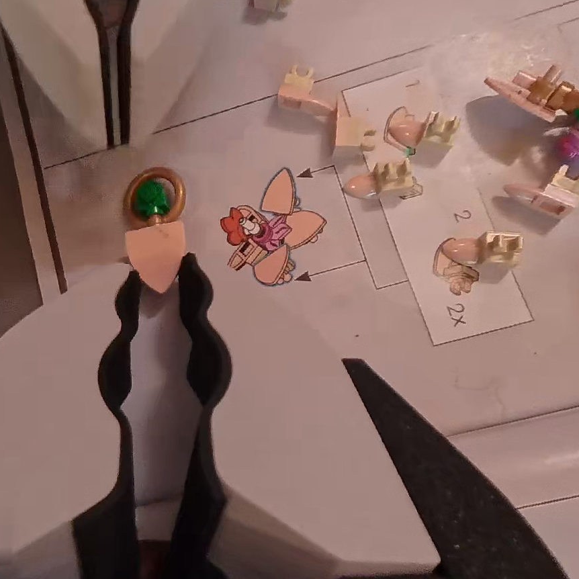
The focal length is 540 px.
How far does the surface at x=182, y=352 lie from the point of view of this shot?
5.6 inches.
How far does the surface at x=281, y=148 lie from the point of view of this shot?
6.2 inches.
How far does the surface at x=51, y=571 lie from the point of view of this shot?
2.4 inches.
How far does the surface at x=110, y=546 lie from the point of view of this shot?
2.6 inches.
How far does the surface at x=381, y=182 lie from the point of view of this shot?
5.9 inches.
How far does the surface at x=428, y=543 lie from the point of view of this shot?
2.7 inches.
